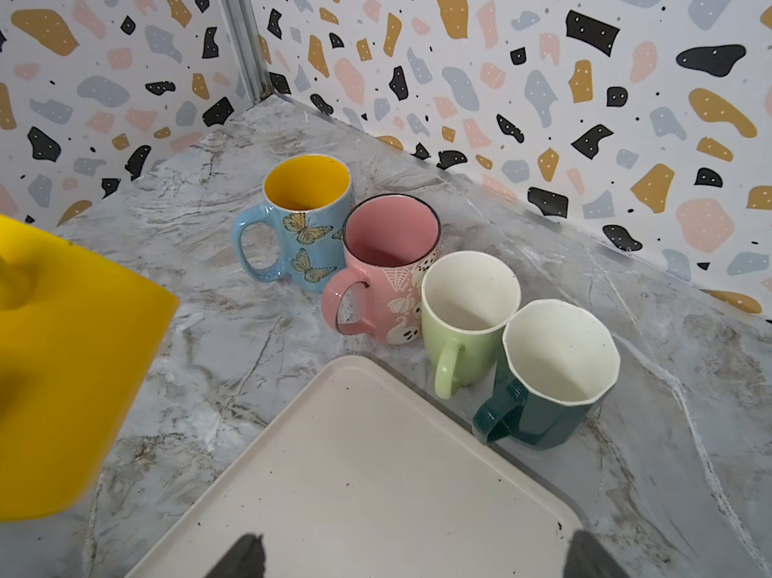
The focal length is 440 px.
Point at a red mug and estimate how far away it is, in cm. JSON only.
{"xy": [392, 228], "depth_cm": 42.9}
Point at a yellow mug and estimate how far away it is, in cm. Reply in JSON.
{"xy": [37, 327], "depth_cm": 15.9}
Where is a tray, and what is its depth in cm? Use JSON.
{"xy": [419, 540], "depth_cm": 35.0}
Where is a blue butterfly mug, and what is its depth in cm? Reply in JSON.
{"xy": [313, 217], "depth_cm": 40.8}
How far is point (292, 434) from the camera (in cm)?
40.0
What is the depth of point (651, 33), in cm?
40.7
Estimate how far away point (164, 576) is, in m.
0.335
